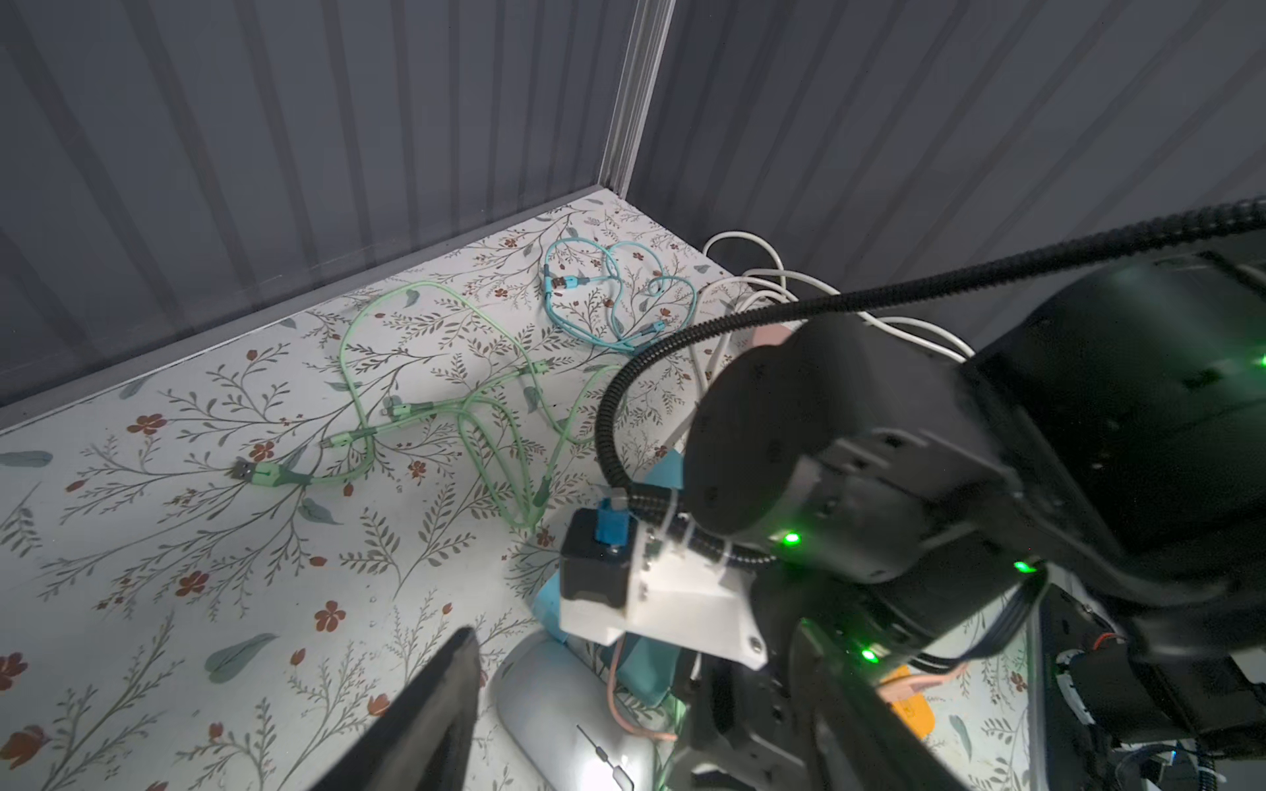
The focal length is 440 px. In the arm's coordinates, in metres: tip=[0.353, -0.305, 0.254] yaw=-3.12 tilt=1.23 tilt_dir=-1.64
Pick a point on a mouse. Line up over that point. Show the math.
Mouse: pixel (568, 713)
Spot straight below the gripper: (534, 765)
Error right in the picture: about 0.015 m
Error up in the picture: about 0.022 m
Picture right, in the arm's axes = (cos(yaw), sin(yaw)) = (cos(-3.12), sin(-3.12)) = (-1.000, -0.022)
Picture up, in the arm's axes = (-sin(yaw), cos(yaw)) = (0.022, -1.000)
Move = error right * picture right + error up * picture up = 0.015 * (-1.000, -0.022) + 0.022 * (0.022, -1.000) = (-0.015, -0.022) m
New position = tip + move = (0.353, -0.305) + (-0.015, -0.022) = (0.338, -0.327) m
Length of the move = sqrt((-0.015)^2 + (-0.022)^2) = 0.027 m
Already lined up (within 0.02 m)? 0.027 >= 0.02, so no
